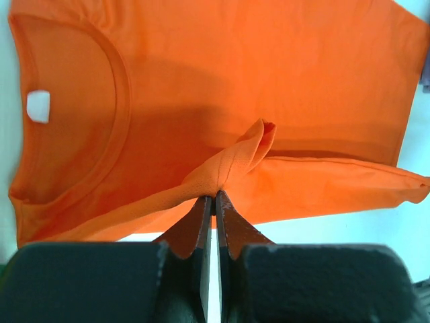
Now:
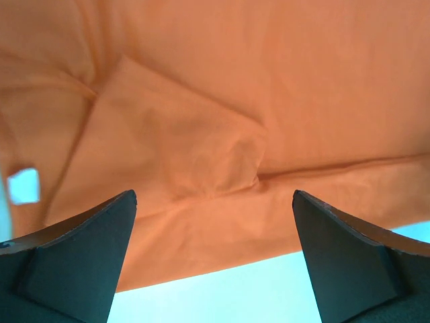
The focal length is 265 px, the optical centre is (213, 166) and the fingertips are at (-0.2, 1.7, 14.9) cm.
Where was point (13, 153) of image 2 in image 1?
[34, 78]
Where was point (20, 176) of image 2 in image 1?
[36, 94]
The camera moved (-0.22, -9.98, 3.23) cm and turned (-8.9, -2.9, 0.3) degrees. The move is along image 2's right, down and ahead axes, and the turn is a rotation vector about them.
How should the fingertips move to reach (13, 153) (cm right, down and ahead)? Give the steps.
In image 1: (34, 78)
Lens distortion: small
Corrected for the turn = (34, 78) rotated by (8.9, 2.9, -0.3) degrees = (41, 34)
Disparity in y = 34 − 153 = -119 px
Pixels from centre = 34 − 166 = -132 px
Depth = (focal length × move down − pixels from centre × move ahead) ÷ disparity = (265 × (-9.98) − (-132) × 3.23) ÷ (-119) = (-2644.7 − (-426.36)) ÷ (-119) = -2218.34 ÷ (-119) = 18.6 cm
Right of the camera = (x − centre x) × depth ÷ focal length = (13 − 213) × 18.6 ÷ 265 = -14.0 cm
Down from the camera = (y − centre y) × depth ÷ focal length = (153 − 166) × 18.6 ÷ 265 = -0.9 cm
From the fingertips = (right, down, depth) − fingertips = (-14.0, -0.9, 18.6) − (-0.2, 1.7, 14.9) = (-13.8, -2.6, 3.7) cm
Between the fingers? no
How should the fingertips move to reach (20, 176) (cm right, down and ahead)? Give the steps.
In image 1: (36, 94)
Lens distortion: small
Corrected for the turn = (36, 94) rotated by (8.9, 2.9, -0.3) degrees = (45, 52)
Disparity in y = 52 − 176 = -124 px
Pixels from centre = 52 − 166 = -114 px
Depth = (focal length × move down − pixels from centre × move ahead) ÷ disparity = (265 × (-9.98) − (-114) × 3.23) ÷ (-124) = (-2644.7 − (-368.22)) ÷ (-124) = -2276.48 ÷ (-124) = 18.4 cm
Right of the camera = (x − centre x) × depth ÷ focal length = (20 − 213) × 18.4 ÷ 265 = -13.4 cm
Down from the camera = (y − centre y) × depth ÷ focal length = (176 − 166) × 18.4 ÷ 265 = 0.7 cm
From the fingertips = (right, down, depth) − fingertips = (-13.4, 0.7, 18.4) − (-0.2, 1.7, 14.9) = (-13.2, -1.0, 3.5) cm
Between the fingers? no
